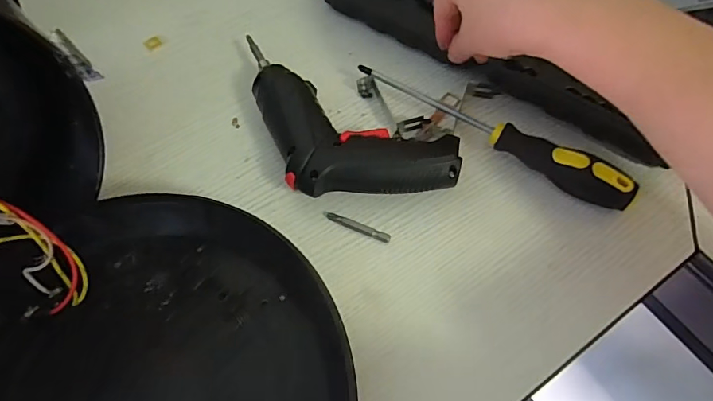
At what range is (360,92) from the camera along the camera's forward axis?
38.5 centimetres

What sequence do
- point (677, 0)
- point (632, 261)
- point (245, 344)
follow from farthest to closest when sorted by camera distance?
point (677, 0), point (632, 261), point (245, 344)

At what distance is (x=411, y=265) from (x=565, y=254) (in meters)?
0.11

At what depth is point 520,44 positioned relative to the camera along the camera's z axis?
258 mm

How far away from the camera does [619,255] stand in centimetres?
32.1

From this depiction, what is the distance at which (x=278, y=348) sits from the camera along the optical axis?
287mm

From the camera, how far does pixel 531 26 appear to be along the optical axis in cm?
24.7

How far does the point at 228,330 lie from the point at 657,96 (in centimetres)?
27.3

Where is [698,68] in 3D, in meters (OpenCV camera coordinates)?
(0.159, -0.062, 0.214)

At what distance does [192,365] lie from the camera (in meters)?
0.28

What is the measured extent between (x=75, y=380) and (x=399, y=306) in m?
0.21

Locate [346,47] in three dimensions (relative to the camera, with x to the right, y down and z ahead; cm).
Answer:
(-0.9, -13.7, 41.0)

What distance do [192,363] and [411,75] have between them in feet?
0.92

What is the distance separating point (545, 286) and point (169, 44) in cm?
38.0

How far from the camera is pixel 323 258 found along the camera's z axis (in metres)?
0.32

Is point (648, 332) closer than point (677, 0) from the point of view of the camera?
No

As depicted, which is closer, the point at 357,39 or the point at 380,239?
the point at 380,239

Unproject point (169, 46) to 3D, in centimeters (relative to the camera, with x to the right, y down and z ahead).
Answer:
(-17.1, -14.1, 42.1)

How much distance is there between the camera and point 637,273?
315mm

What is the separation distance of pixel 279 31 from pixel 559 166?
0.27m

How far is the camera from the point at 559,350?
289mm

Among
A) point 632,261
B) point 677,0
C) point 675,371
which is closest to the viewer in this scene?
point 632,261

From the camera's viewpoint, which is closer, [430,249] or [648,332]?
[430,249]
